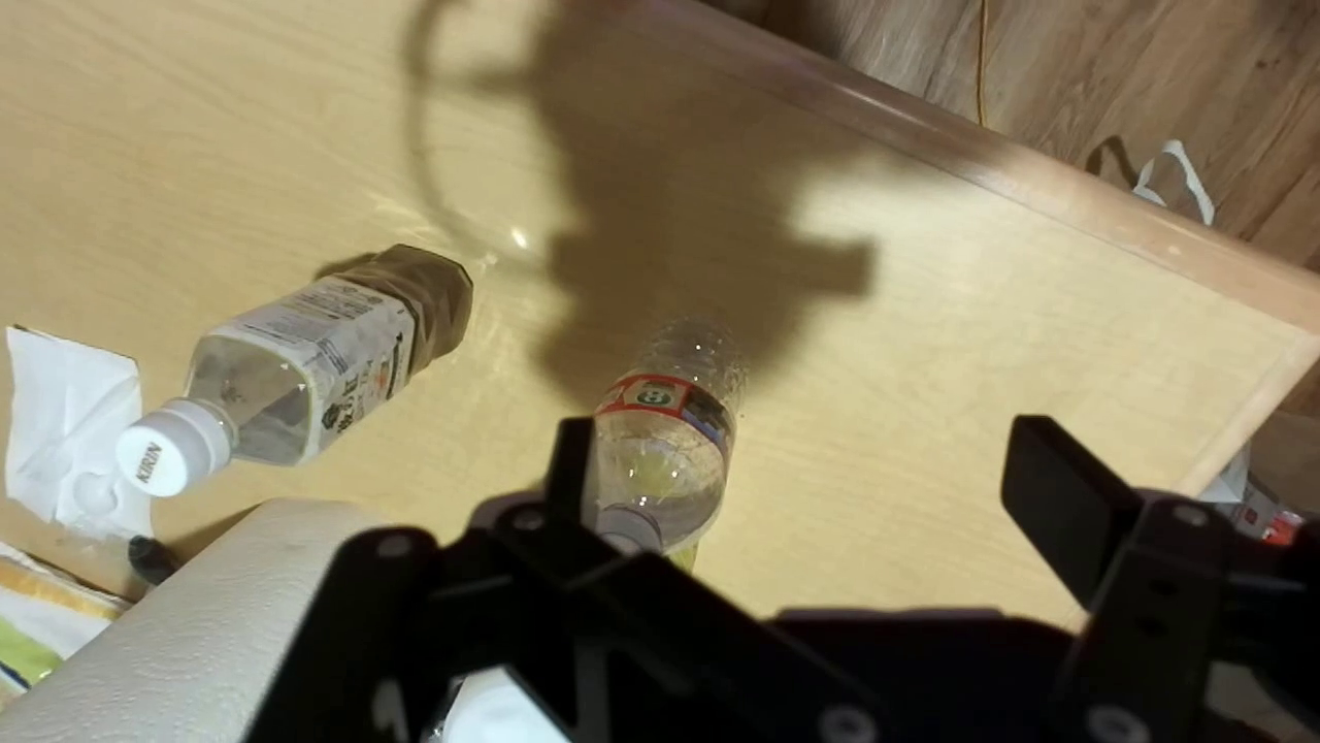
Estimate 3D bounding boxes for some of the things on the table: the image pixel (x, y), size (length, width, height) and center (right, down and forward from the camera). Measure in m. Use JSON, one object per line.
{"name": "clear plastic bottle", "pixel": [279, 382], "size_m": [0.060, 0.047, 0.218], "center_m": [-0.152, -0.013, 0.370]}

